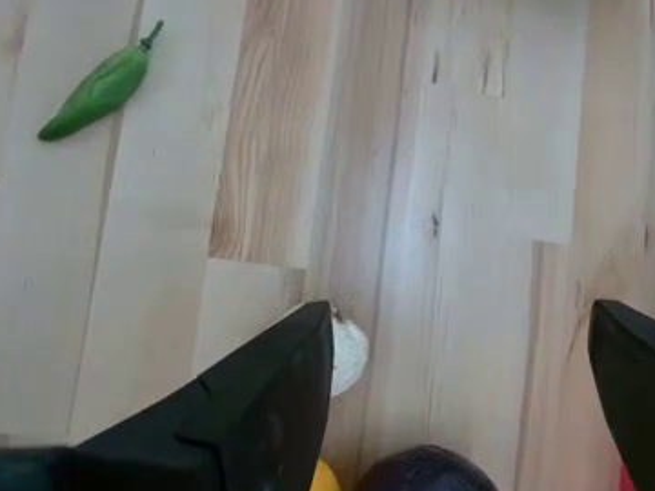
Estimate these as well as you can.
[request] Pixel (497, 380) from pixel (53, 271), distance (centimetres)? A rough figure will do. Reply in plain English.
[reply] The Euclidean distance from pixel (497, 380) to pixel (53, 271) measures 20 centimetres.
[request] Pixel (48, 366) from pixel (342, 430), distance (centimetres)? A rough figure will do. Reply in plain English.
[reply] The Euclidean distance from pixel (48, 366) to pixel (342, 430) measures 12 centimetres.
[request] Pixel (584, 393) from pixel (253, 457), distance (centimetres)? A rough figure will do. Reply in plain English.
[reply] The Euclidean distance from pixel (584, 393) to pixel (253, 457) measures 26 centimetres.
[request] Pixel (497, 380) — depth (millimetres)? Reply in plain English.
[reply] Looking through the camera, pixel (497, 380) is about 280 millimetres away.
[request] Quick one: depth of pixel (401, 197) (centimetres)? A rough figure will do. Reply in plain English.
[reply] Pixel (401, 197) is at a depth of 28 centimetres.
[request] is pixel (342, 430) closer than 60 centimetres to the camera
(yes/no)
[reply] Yes
